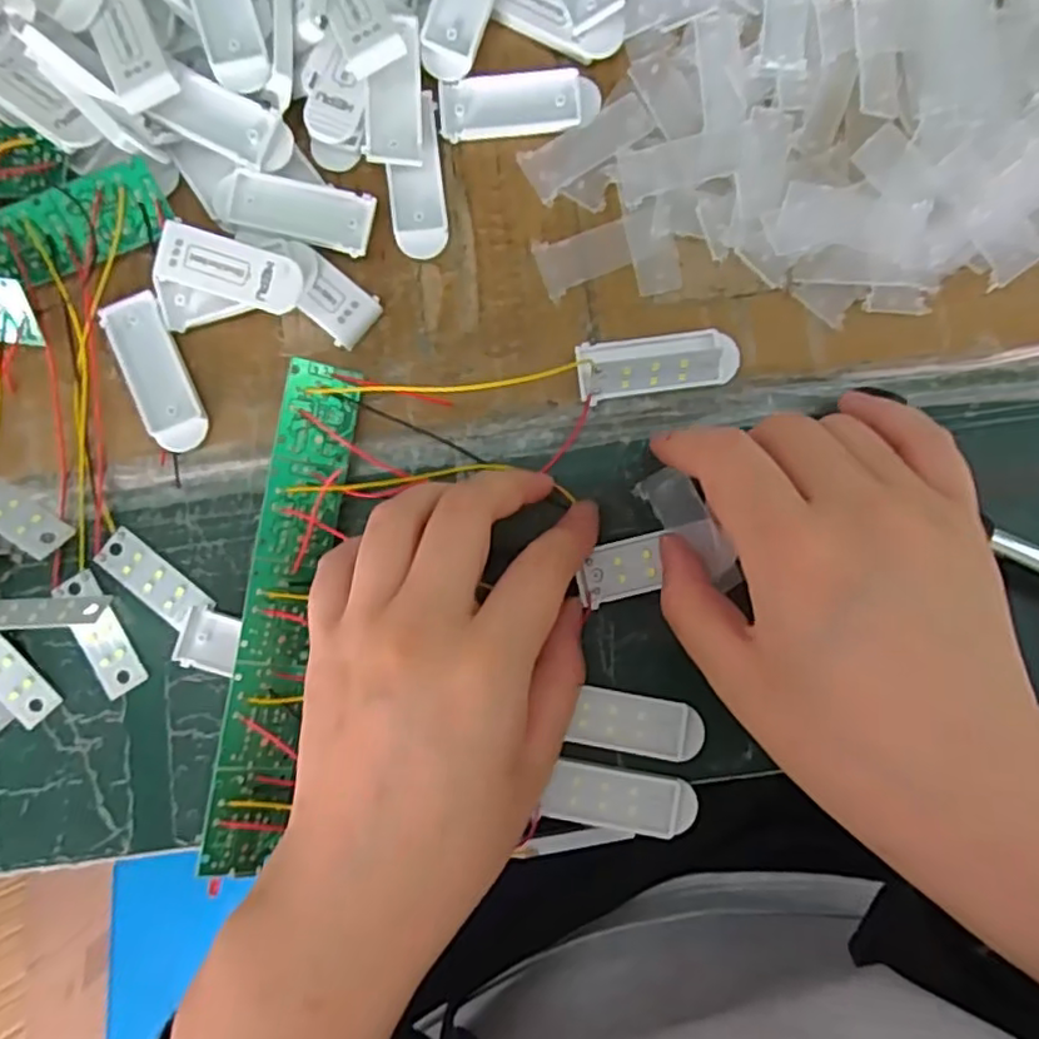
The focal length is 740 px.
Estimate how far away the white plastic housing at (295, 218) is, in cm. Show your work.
Edge pixels: (216, 190), (372, 229)
True size ≈ 5.7 cm
Size in pixels = √((372 - 216)² + (229 - 190)²) = 161 px
Depth = focal length · true size / size in pixels = 740 · 5.7 / 161 = 26.2 cm
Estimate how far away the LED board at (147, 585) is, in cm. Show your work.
Edge pixels: (116, 529), (212, 608)
True size ≈ 4.5 cm
Size in pixels = √((212 - 116)² + (608 - 529)²) = 124 px
Depth = focal length · true size / size in pixels = 740 · 4.5 / 124 = 26.9 cm
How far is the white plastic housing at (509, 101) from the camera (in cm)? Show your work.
Edge pixels: (438, 112), (600, 97)
True size ≈ 5.9 cm
Size in pixels = √((600 - 438)² + (112 - 97)²) = 163 px
Depth = focal length · true size / size in pixels = 740 · 5.9 / 163 = 26.8 cm
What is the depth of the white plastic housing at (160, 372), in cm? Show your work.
Edge pixels: (123, 299), (190, 451)
True size ≈ 6.0 cm
Size in pixels = √((190 - 123)² + (451 - 299)²) = 166 px
Depth = focal length · true size / size in pixels = 740 · 6.0 / 166 = 26.7 cm
